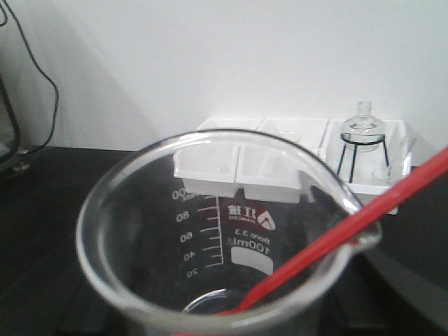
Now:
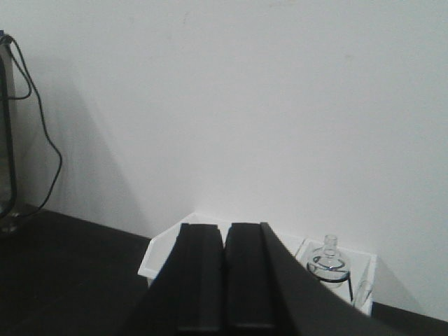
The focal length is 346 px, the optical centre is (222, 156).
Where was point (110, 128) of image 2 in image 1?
[103, 43]
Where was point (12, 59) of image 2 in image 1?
out of view
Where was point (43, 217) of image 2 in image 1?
[49, 153]
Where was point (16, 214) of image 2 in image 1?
[25, 151]
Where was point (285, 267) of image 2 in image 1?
on the gripper
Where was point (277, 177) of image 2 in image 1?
[293, 61]
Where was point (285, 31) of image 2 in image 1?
out of view
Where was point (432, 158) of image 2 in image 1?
out of view
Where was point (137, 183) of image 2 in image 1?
[143, 98]
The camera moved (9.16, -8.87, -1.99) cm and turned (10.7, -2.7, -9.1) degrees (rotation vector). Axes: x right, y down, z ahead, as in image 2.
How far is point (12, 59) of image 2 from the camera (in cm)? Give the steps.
Match in image 1: out of view, so can't triangulate
Depth by eye ≈ 99.8 cm
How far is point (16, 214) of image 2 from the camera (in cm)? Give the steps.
Match in image 1: (25, 151)
Lens distortion: small
Corrected for the turn = (25, 151) rotated by (-10.7, 2.7, 9.1) degrees = (43, 186)
Disparity in y = 186 - 214 = -28 px
Pixels from centre = 186 - 156 = 30 px
Depth = (focal length × move down - pixels from centre × move ahead) / disparity = (346 × (-8.87) - 30 × (-1.99)) / (-28) = (-3069.02 - (-59.7)) / (-28) = -3009.32 / (-28) = 107.5 cm
